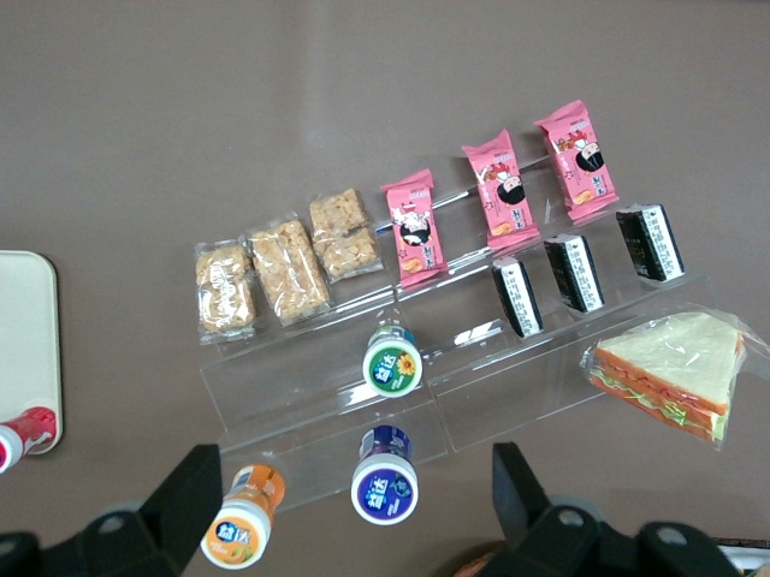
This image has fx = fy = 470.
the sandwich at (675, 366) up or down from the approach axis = Down.
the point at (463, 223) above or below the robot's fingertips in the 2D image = Above.
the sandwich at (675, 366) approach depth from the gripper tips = 0.22 meters.
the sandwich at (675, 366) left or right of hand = Right.
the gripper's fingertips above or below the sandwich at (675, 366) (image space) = Below.
